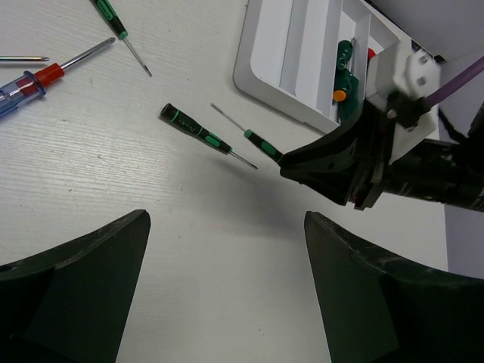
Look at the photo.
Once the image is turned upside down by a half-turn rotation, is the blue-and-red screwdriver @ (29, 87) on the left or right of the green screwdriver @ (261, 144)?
right
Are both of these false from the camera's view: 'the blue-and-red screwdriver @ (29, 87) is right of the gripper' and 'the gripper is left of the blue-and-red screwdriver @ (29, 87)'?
yes
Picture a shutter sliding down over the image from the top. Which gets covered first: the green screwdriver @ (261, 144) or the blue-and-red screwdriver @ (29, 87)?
the blue-and-red screwdriver
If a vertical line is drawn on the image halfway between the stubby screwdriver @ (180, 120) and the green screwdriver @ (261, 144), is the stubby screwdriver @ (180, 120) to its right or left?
left
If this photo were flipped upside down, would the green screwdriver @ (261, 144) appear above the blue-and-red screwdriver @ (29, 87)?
yes
